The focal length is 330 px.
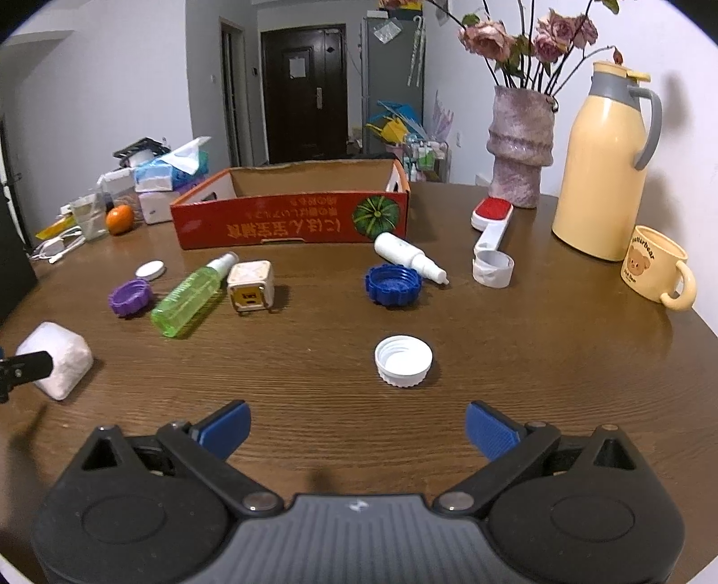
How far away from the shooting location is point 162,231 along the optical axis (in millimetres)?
520

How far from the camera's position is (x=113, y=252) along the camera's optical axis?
469 millimetres

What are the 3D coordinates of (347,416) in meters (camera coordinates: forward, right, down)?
(0.221, -0.009, 0.062)

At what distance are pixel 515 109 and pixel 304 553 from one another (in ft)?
2.199

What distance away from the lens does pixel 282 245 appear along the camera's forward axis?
431mm

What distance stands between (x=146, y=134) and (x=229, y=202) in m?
2.862

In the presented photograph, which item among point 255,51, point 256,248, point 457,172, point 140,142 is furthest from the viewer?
point 255,51

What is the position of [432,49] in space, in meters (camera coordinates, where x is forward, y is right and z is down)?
(1.969, 0.581, -2.220)

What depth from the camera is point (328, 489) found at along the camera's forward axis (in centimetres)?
17.8

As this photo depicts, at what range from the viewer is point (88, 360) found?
0.243m

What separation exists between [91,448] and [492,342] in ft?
0.935

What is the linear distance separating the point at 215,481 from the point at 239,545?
21 mm

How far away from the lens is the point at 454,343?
0.911 feet

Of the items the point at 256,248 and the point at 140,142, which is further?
the point at 140,142

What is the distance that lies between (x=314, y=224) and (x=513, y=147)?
0.410m

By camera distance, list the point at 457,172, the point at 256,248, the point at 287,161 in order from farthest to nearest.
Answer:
the point at 287,161, the point at 457,172, the point at 256,248

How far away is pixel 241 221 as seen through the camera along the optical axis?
0.411m

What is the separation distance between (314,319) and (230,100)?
398.4cm

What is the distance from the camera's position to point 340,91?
150.82 inches

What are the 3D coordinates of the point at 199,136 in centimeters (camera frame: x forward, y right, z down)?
(237.0, -142.8, -166.1)

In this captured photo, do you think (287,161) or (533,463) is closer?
(533,463)

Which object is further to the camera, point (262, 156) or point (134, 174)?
point (262, 156)

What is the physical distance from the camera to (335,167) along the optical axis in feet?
1.882
